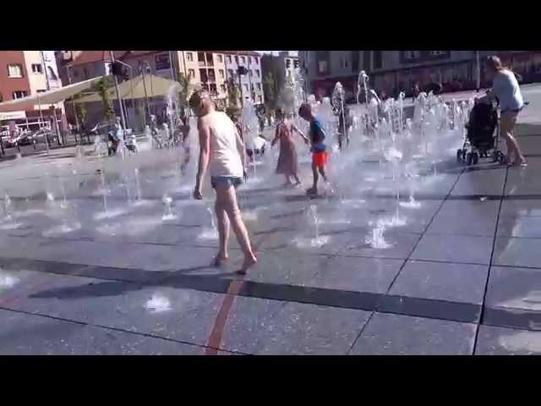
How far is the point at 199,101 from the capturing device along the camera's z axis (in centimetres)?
441

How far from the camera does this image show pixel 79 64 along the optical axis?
225 ft

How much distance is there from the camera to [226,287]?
4.16 m

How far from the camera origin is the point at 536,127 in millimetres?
12500

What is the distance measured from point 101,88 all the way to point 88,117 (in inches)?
871

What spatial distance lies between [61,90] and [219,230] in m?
21.4

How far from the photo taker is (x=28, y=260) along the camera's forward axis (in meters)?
5.60

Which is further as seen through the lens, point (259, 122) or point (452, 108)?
point (259, 122)

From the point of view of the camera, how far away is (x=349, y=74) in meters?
62.5

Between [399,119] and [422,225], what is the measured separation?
14.2 m

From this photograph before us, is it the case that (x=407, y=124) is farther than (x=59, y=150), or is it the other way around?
(x=59, y=150)

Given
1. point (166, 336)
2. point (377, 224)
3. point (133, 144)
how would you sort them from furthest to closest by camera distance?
point (133, 144), point (377, 224), point (166, 336)

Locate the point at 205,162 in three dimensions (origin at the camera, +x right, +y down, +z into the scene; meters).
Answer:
(-0.57, -0.35, 4.27)

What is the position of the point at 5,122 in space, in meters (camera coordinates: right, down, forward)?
(-24.64, -7.51, 45.06)

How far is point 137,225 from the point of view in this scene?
263 inches

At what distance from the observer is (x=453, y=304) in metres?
3.44

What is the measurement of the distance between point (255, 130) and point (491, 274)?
17.0 m

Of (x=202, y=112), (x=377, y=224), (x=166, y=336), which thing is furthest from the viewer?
(x=377, y=224)

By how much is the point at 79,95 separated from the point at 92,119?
2143 cm

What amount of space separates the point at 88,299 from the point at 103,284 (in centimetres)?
35

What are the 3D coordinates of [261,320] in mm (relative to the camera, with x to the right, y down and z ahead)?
(-64, 850, 3492)

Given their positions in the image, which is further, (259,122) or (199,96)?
(259,122)

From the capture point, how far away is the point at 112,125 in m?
25.4
